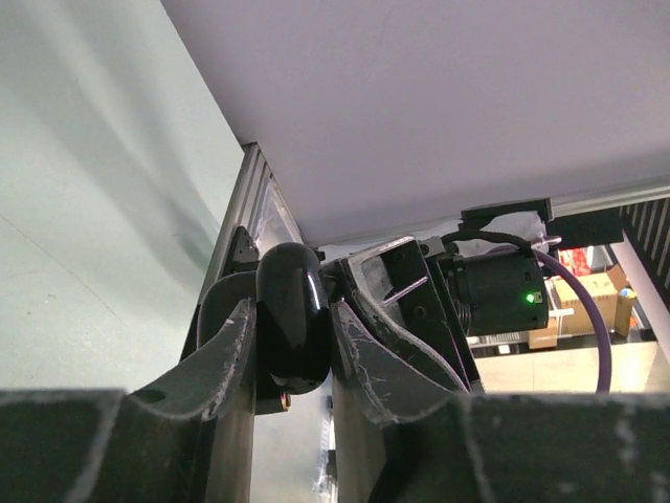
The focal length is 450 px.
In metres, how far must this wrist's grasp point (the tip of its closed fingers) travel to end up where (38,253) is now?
0.322

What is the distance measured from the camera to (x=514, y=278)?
0.979 feet

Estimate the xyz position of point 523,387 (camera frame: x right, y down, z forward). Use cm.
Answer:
(160.7, 116.1, 395.3)

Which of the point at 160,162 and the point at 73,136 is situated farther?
the point at 160,162

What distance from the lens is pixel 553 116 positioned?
2.593 feet

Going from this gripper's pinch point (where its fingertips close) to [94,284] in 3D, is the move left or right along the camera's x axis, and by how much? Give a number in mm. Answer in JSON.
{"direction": "left", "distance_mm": 220}

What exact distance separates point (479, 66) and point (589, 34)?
6.11 inches

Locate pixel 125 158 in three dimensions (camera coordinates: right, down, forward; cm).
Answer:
(-23.8, -10.5, 49.2)

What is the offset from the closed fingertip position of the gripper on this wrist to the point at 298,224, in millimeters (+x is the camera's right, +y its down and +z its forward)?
(-71, -79, 862)

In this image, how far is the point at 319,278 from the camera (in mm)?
152

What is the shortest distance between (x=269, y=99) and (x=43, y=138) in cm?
45.5

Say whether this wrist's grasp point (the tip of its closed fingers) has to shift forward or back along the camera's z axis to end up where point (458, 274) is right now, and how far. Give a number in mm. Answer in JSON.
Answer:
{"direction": "forward", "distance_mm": 157}

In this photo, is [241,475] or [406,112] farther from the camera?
[406,112]

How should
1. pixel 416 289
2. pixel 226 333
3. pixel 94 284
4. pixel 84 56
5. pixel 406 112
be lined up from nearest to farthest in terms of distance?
pixel 226 333 < pixel 416 289 < pixel 94 284 < pixel 84 56 < pixel 406 112

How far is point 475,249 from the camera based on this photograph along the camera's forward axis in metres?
0.315

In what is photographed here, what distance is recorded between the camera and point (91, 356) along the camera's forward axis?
0.399 metres

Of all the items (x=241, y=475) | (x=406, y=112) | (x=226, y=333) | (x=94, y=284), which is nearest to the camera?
(x=241, y=475)

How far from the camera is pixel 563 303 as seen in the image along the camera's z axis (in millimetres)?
3824

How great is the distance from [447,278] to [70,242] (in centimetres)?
33.3

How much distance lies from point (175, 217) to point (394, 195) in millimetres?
491

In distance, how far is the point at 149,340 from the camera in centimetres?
47.9

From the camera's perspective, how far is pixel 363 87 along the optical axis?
0.764m

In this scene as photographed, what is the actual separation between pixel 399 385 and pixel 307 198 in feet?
2.892

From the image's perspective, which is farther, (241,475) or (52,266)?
(52,266)

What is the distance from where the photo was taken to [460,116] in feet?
2.613

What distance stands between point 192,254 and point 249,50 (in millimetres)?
359

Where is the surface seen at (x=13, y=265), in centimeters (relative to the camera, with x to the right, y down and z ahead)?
(-25.6, 1.1, 33.9)
